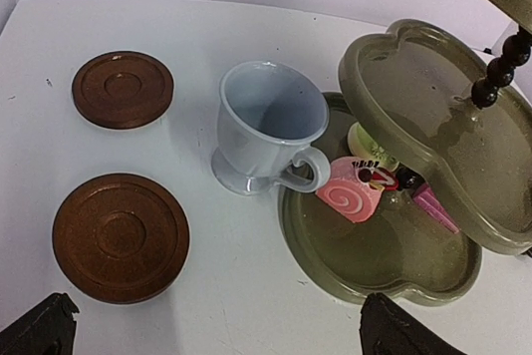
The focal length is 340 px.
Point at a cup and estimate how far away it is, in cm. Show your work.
Location: (274, 113)
Edge pixels: (270, 62), (270, 187)
Span in the image = 187 - 62 = 125 px
True span ≈ 11.3 cm
Distance = focal length × true span / span in the image = 340 × 11.3 / 125 = 30.7 cm
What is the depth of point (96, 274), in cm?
22.9
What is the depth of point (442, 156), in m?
0.198
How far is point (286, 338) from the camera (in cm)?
23.1
